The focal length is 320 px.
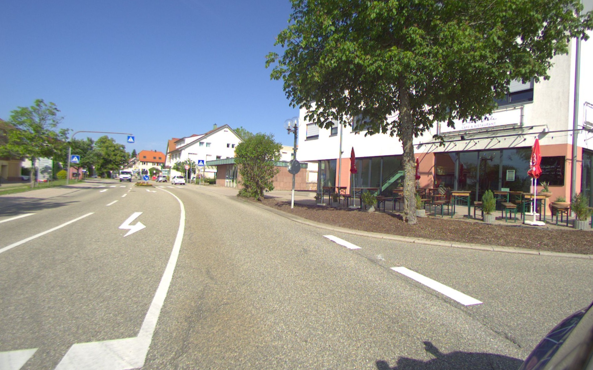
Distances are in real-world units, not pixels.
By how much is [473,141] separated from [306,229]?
965cm

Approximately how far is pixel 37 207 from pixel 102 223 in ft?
19.4

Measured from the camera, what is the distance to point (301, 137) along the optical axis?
26.3 metres

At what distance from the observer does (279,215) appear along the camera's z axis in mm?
11786

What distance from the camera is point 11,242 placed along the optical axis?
6396 mm

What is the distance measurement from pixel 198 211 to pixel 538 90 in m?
13.7

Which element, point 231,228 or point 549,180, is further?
point 549,180

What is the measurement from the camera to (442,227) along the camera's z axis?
8201 millimetres

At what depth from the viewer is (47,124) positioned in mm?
25549

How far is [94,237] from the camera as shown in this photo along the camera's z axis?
23.0ft

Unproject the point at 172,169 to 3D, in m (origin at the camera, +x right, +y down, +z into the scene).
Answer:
(-28.94, -3.44, 74.90)

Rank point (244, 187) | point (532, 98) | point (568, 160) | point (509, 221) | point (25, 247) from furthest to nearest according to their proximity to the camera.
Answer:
point (244, 187)
point (532, 98)
point (568, 160)
point (509, 221)
point (25, 247)

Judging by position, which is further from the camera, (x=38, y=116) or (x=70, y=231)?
(x=38, y=116)

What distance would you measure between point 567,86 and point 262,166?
43.6ft

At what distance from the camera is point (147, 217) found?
10.3 m

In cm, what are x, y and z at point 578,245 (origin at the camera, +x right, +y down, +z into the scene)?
(583, 119, 665)

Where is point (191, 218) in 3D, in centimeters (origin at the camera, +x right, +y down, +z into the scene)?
(-339, 105, 1034)

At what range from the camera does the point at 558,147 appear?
11363mm

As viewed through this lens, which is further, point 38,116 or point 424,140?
point 38,116

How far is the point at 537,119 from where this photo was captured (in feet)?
39.2

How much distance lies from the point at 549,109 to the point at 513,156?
7.17m

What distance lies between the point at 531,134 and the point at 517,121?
730 mm

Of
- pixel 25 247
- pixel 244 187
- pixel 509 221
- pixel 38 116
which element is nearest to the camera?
pixel 25 247
